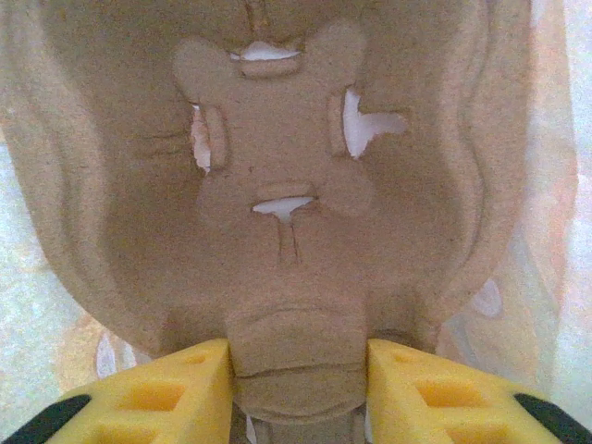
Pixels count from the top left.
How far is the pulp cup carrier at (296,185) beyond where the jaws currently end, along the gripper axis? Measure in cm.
~3.9 cm
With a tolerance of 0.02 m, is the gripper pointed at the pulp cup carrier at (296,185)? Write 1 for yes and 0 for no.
0
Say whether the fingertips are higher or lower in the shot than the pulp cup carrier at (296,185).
lower
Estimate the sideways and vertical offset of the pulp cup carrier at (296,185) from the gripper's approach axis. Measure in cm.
0.1 cm to the left and 3.2 cm up
